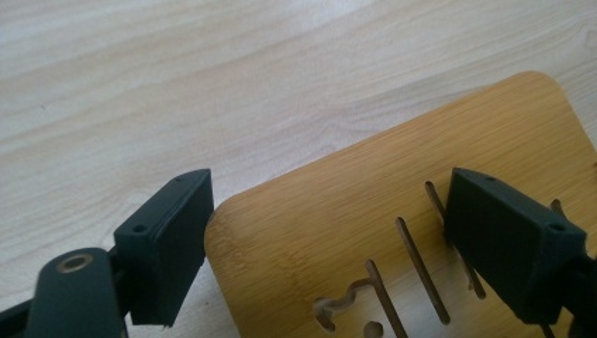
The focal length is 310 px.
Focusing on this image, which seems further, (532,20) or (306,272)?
(532,20)

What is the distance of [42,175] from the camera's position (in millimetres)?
126

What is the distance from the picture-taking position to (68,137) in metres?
0.131

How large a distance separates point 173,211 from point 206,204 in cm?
1.8

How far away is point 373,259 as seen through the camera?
8.6 cm

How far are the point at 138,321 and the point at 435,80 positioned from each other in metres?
0.158

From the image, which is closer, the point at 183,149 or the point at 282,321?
the point at 282,321

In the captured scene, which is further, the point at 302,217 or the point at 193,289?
the point at 193,289

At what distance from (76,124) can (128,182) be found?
0.037 m

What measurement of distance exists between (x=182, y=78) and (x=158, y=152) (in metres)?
0.038

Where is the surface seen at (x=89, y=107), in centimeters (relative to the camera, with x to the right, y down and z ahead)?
(-9.4, -2.7, 13.6)

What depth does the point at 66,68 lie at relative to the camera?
0.141 metres

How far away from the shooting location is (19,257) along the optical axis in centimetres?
11.6

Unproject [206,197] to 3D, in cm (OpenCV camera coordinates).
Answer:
(-2.7, 0.8, 8.8)

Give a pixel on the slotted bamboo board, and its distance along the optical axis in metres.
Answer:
[393, 183], 0.092 metres

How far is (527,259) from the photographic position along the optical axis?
2.43 inches

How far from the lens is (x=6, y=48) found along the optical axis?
14.1cm

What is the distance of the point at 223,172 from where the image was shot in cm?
13.2
